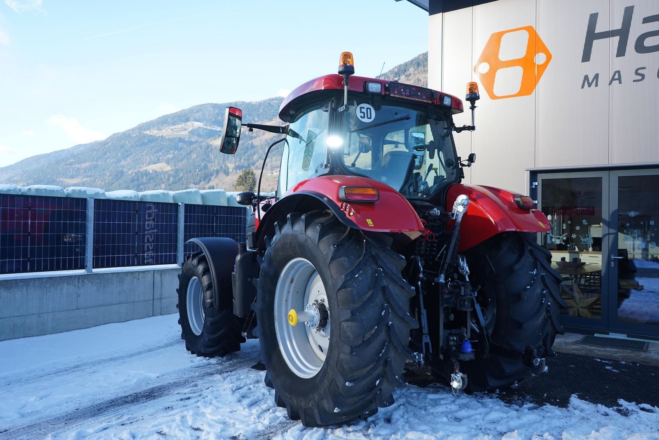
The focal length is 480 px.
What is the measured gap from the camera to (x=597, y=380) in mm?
4391

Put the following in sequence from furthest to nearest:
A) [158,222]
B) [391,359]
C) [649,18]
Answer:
[158,222]
[649,18]
[391,359]

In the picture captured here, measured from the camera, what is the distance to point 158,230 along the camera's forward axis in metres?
8.29

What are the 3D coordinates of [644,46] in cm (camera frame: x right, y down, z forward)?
(406, -223, 622)

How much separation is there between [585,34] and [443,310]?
5388mm

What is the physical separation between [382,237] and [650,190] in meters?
5.20

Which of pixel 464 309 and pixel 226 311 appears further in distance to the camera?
pixel 226 311

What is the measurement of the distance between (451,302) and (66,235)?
5917 mm

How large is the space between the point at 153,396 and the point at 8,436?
99cm

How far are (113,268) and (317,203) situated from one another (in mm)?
5446

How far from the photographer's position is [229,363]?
4.80 meters

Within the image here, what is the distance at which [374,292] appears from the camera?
8.89ft

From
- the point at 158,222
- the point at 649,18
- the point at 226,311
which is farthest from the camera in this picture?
the point at 158,222

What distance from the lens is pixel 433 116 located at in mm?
4051

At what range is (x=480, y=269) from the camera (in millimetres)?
3693

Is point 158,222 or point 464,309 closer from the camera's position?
point 464,309

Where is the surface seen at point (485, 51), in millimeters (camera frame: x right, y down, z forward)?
(2407, -2595, 7441)

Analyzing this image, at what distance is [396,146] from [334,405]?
6.47 feet

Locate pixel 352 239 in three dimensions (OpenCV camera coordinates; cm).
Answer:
(14, 11, 286)

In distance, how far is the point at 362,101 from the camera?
3627mm

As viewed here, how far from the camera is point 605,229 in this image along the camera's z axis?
6.61 m

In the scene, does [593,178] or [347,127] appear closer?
[347,127]

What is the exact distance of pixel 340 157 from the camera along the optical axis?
351 cm
